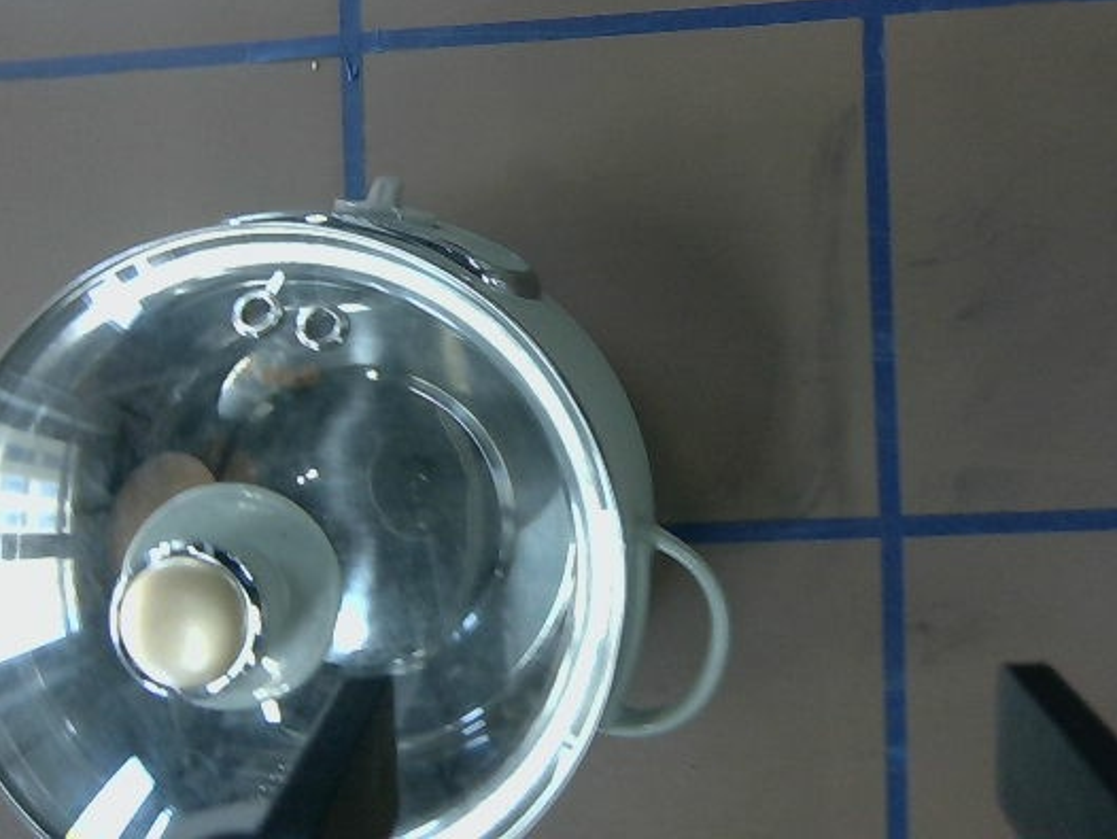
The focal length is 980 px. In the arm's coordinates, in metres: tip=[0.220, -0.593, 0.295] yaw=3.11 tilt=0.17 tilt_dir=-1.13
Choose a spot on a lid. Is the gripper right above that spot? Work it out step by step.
Lid: pixel (281, 536)
Where the gripper would land: (694, 493)
Gap right in the image ≈ -0.122 m
Gap up in the image ≈ 0.006 m, after correcting for the viewing angle (in raw pixels, the point is below the landing spot)
Image right, in the arm's axes = (cos(yaw), sin(yaw)) = (cos(3.11), sin(3.11)) = (-1.000, 0.032)
Image up, in the arm's axes = (-sin(yaw), cos(yaw)) = (-0.032, -1.000)
Move = gap right * image right + gap up * image up = -0.122 * (-1.000, 0.032) + 0.006 * (-0.032, -1.000) = (0.122, -0.010) m
Goal = tip + move = (0.220, -0.593) + (0.122, -0.010) = (0.342, -0.603) m
Distance to move = sqrt(0.122^2 + (-0.010)^2) = 0.122 m
Lined up (within 0.02 m)? 0.122 >= 0.02, so no
